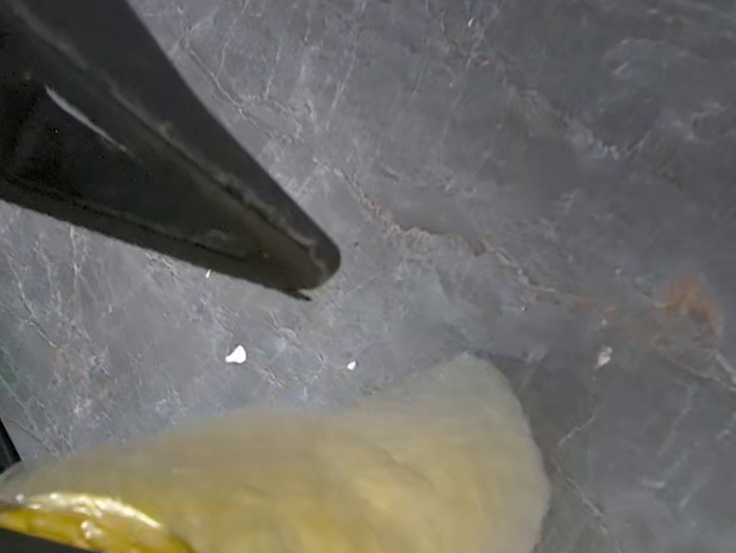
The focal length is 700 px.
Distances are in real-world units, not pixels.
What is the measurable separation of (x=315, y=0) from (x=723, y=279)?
0.620 ft

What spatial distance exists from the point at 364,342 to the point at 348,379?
0.050 ft

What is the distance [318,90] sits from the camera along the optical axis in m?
0.299

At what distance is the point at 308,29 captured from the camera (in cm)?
30.5

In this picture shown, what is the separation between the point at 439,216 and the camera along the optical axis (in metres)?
0.266

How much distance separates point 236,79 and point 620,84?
0.531 ft

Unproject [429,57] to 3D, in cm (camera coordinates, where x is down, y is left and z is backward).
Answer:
(-7.5, -2.2, -27.9)

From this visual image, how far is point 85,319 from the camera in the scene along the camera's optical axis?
0.342 m

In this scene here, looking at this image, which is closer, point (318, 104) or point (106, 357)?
point (318, 104)

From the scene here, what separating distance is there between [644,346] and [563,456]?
4.2 centimetres

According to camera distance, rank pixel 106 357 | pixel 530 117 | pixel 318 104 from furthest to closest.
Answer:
1. pixel 106 357
2. pixel 318 104
3. pixel 530 117

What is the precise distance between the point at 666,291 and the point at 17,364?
0.316m

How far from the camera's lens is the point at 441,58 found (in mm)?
276

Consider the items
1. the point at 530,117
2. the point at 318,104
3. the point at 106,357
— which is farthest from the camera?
the point at 106,357

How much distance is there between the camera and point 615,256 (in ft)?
0.777

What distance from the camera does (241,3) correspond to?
324 mm

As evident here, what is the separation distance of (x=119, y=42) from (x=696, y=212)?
18.8 cm

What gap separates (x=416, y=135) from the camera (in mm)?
276

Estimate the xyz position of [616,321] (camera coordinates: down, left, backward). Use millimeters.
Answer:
(15, -80, -233)

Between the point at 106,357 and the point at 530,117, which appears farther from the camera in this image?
the point at 106,357

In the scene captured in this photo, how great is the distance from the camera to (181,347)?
0.312m

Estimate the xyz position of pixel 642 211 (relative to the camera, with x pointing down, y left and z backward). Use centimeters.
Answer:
(-1.8, -8.8, -23.6)
